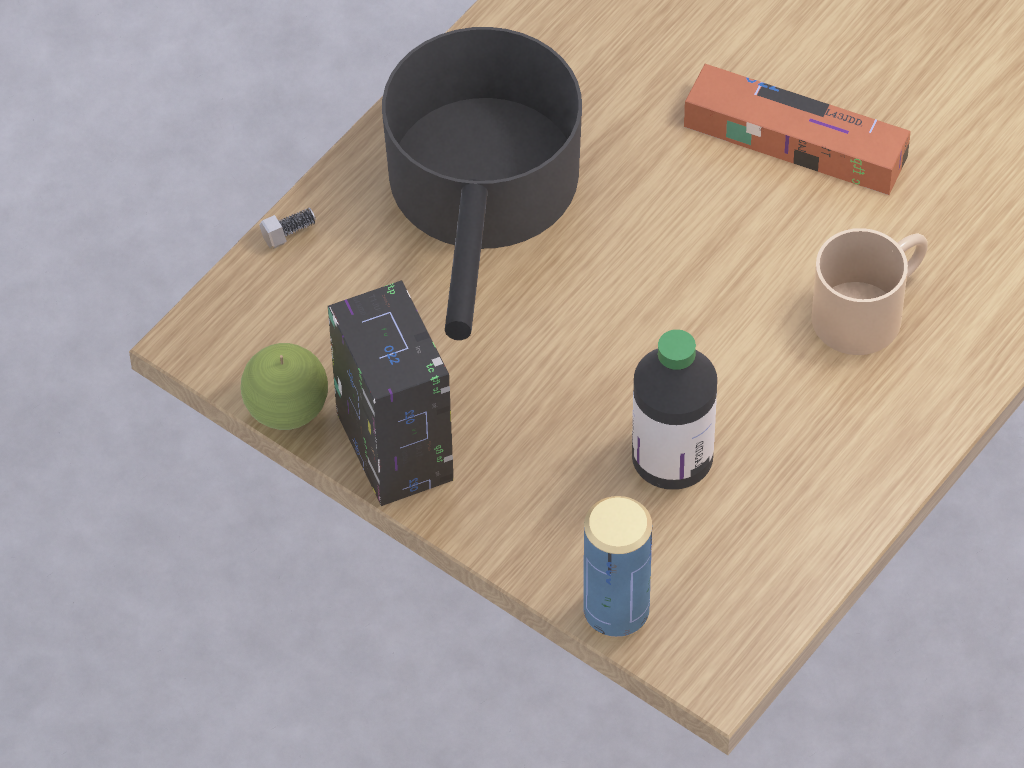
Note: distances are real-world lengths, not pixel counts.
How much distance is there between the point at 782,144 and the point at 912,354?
0.23 meters

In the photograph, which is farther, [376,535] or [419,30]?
[419,30]

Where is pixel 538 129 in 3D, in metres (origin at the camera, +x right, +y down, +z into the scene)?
(0.023, -0.222, 3.494)

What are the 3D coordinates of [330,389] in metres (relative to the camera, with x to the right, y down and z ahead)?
(-0.152, 0.005, 3.345)

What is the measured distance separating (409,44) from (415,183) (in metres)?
1.35

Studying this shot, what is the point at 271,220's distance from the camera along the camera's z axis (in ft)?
11.20

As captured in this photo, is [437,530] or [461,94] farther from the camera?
[461,94]

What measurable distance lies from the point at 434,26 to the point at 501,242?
4.398 feet

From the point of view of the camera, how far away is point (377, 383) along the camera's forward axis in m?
3.16

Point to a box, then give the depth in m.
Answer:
(391, 392), 3.154 m

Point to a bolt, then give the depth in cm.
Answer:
[285, 227], 342.1 cm

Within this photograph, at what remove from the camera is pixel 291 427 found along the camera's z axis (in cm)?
329.7

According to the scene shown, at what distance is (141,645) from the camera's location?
4.25 meters

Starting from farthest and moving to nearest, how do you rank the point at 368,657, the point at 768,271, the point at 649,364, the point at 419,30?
the point at 419,30 → the point at 368,657 → the point at 768,271 → the point at 649,364

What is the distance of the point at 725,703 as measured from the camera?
3170 mm

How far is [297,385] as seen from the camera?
3274 mm

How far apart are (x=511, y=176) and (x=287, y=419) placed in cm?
33.2

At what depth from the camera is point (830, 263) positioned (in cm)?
336.0

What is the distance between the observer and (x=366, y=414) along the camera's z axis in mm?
3201
